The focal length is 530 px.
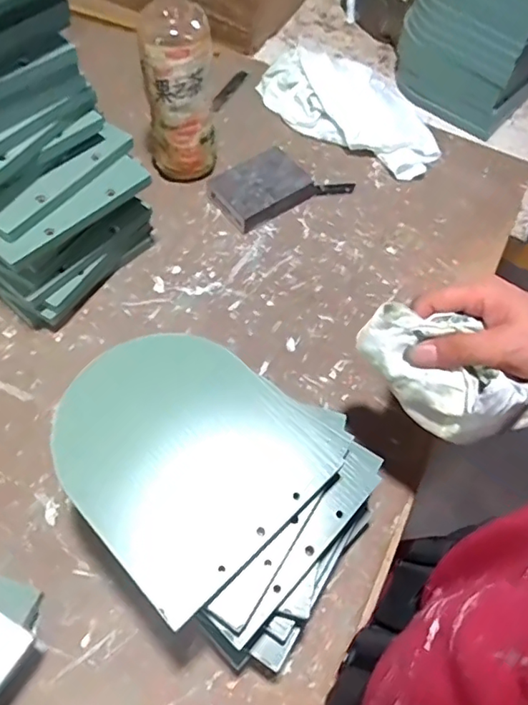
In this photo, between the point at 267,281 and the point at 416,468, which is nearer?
the point at 416,468

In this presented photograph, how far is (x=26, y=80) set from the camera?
1.323ft

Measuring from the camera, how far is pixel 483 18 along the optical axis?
625 millimetres

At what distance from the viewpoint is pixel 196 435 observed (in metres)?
0.359

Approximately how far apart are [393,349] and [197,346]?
0.137 meters

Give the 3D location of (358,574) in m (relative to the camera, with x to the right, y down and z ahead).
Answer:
(0.073, 0.173, 0.413)

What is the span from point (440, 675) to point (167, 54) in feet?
1.690

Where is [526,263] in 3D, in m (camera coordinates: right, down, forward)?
(0.833, -0.283, 1.687)

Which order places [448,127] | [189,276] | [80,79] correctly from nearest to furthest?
[80,79] → [189,276] → [448,127]

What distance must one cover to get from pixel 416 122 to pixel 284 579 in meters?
0.576

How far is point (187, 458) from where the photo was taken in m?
0.352

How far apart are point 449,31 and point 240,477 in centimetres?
62.4

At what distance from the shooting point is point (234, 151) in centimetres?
65.4

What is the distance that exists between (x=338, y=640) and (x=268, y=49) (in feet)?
2.622

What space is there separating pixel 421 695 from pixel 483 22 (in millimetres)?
700

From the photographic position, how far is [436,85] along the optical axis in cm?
71.5

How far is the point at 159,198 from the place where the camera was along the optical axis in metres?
0.596

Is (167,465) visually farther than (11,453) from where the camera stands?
No

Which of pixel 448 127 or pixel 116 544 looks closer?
pixel 116 544

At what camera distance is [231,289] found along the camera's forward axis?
54.5cm

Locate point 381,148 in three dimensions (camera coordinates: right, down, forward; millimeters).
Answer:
(144, -250, 652)

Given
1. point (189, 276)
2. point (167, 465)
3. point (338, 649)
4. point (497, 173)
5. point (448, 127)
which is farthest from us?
point (448, 127)

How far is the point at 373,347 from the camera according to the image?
14.27 inches
